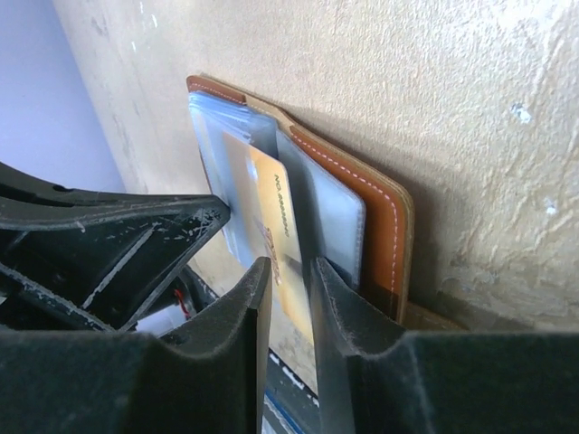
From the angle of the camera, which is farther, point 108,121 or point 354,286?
point 108,121

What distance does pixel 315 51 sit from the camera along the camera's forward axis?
120mm

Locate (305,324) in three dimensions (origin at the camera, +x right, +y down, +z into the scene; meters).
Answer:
(0.007, 0.045, 0.164)

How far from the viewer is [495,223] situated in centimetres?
8.9

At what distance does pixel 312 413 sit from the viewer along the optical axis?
0.854 ft

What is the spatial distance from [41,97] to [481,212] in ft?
2.40

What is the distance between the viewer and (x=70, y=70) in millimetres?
648

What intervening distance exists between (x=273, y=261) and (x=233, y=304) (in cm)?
7.7

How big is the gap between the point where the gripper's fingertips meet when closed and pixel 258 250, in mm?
42

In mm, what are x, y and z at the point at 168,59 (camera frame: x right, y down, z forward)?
(-73, -95, 239)

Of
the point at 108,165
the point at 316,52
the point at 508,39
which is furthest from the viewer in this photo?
the point at 108,165

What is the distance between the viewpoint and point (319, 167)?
0.404ft

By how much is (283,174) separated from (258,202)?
3.5 cm

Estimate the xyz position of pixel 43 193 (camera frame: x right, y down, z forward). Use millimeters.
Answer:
(-115, -11, 184)

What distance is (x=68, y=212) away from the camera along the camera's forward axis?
0.17 m

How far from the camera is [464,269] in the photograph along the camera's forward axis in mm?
102

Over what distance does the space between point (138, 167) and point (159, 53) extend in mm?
270

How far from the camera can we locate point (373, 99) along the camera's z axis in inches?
4.23

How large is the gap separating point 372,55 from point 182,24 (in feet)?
0.45

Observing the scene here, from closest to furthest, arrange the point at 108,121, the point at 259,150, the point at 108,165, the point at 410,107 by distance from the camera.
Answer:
1. the point at 410,107
2. the point at 259,150
3. the point at 108,121
4. the point at 108,165

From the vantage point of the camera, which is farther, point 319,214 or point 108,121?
point 108,121

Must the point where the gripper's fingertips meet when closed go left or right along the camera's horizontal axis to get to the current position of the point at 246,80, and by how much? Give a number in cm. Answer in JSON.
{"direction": "left", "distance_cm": 1.8}

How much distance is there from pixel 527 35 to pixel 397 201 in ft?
0.15

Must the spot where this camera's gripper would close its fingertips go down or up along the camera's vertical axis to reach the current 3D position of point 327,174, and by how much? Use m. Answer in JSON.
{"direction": "up", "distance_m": 0.030}

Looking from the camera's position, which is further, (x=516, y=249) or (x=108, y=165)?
(x=108, y=165)

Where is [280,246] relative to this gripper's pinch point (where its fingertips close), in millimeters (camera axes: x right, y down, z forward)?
(-4, -6, 10)

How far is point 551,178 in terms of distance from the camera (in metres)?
0.07
